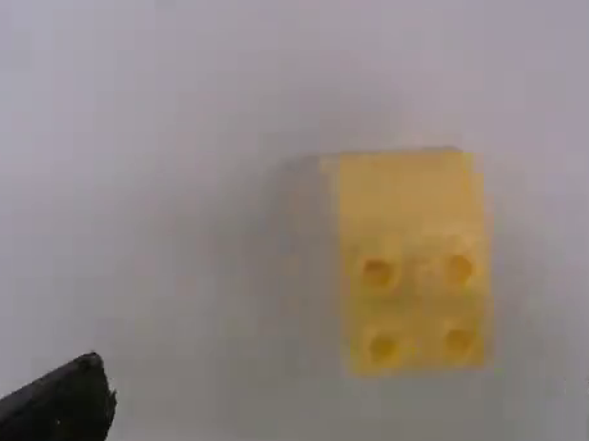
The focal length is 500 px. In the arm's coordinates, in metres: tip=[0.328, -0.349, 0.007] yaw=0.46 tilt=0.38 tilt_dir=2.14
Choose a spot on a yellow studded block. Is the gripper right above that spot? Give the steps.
Yellow studded block: pixel (413, 269)
Going straight down, the gripper lands at: (356, 348)
Gap right in the image ≈ 0.013 m
Gap up in the image ≈ 0.018 m
Image right, in the arm's axes = (cos(yaw), sin(yaw)) = (cos(0.46), sin(0.46)) = (0.896, 0.444)
Image up, in the arm's axes = (-sin(yaw), cos(yaw)) = (-0.444, 0.896)
Move = gap right · image right + gap up · image up = 0.013 · (0.896, 0.444) + 0.018 · (-0.444, 0.896) = (0.004, 0.022) m
Goal = tip + move = (0.328, -0.349) + (0.004, 0.022) = (0.332, -0.327) m
Distance to move = √(0.004² + 0.022²) = 0.022 m
Lined up (within 0.02 m)? 0.022 ≥ 0.02, so no
